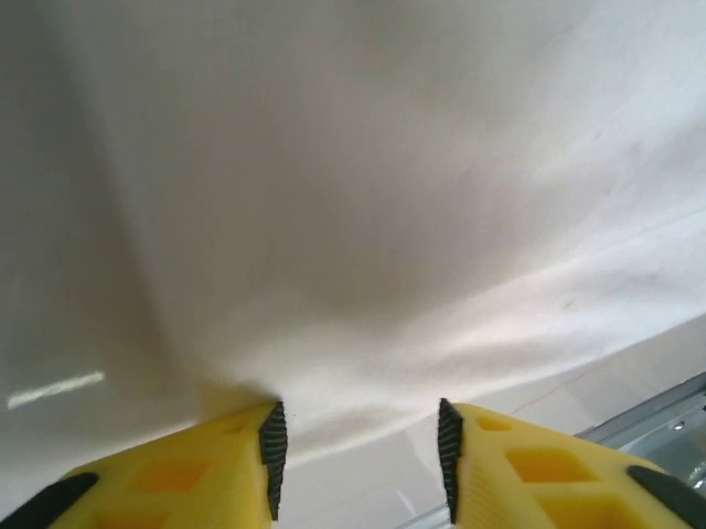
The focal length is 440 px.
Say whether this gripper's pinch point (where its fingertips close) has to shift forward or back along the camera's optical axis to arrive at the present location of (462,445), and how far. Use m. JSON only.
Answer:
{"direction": "back", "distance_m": 0.020}

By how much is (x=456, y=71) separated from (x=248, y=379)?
7.2 cm

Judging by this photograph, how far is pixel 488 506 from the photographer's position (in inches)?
2.39

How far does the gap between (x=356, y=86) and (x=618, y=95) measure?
0.057 meters

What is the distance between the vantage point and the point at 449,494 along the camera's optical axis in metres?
0.085

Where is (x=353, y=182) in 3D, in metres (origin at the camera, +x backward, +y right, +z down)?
(-0.072, 0.000, -0.014)

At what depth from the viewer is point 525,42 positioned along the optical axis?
6.9 centimetres

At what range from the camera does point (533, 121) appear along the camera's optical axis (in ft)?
0.261

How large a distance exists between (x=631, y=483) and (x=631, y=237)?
3.33 inches

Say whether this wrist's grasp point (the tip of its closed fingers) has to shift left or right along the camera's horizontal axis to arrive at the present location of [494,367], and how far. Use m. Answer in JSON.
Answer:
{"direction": "right", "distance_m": 0.044}

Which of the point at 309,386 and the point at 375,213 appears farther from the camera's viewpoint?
the point at 309,386

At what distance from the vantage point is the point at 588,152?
0.299 feet

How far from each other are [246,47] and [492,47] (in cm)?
3.8

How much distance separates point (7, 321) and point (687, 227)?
17.1 centimetres

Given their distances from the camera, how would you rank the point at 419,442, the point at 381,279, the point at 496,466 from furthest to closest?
the point at 419,442 → the point at 381,279 → the point at 496,466

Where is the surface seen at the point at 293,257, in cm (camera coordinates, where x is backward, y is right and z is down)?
(-7.7, -1.1, -0.1)

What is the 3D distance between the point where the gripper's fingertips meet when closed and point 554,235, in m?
0.064

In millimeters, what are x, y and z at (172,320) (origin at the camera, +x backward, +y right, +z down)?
(-74, -31, 10)

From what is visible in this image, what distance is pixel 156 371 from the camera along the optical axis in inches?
3.17

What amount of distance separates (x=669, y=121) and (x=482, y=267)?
52 mm

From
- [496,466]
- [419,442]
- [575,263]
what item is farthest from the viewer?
[419,442]

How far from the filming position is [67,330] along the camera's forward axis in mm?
67

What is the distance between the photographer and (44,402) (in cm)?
7.4

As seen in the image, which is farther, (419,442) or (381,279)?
(419,442)

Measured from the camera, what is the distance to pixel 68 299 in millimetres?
64

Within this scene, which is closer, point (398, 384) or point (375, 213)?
point (375, 213)

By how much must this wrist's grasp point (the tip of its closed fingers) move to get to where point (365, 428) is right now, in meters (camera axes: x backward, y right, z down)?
(-0.035, 0.002, 0.014)
